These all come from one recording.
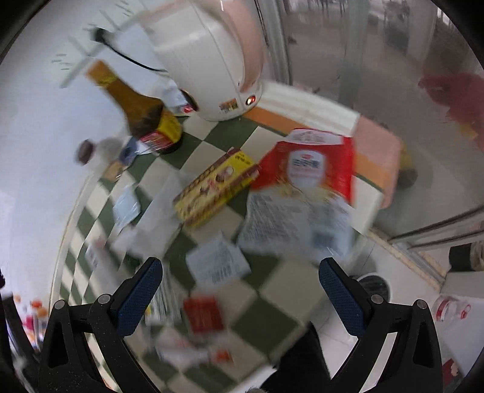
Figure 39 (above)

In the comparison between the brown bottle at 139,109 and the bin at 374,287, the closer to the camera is the brown bottle.
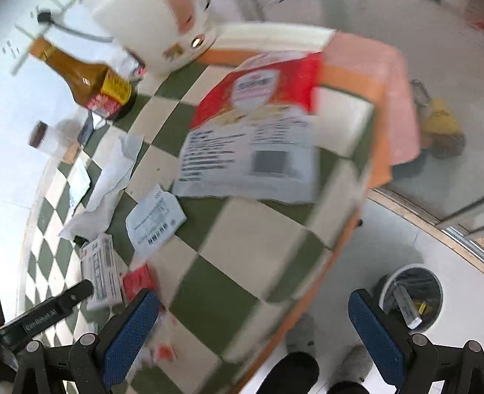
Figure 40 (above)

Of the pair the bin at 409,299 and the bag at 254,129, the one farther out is the bin.
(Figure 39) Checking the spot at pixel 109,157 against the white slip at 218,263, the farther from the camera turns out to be the spot at pixel 109,157.
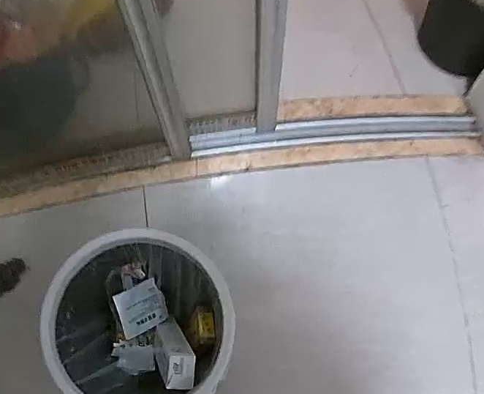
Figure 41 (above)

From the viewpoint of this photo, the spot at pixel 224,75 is 74.9 centimetres away.
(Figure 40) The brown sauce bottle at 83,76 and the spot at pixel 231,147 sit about 28.6 centimetres from each other.
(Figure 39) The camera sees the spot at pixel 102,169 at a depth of 35.3 centimetres.
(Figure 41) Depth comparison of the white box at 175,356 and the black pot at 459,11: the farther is the black pot.
